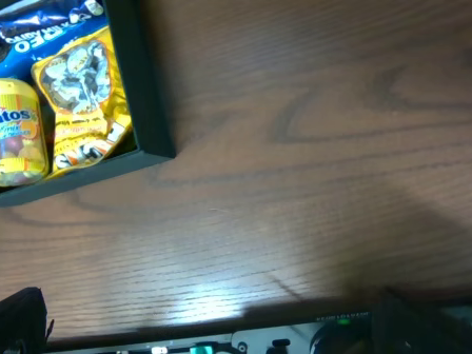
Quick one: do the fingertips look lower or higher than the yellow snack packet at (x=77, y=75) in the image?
lower
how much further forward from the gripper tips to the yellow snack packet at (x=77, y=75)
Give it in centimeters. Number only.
26.2
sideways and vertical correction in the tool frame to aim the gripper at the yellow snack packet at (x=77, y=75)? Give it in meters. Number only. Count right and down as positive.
-0.121, -0.035
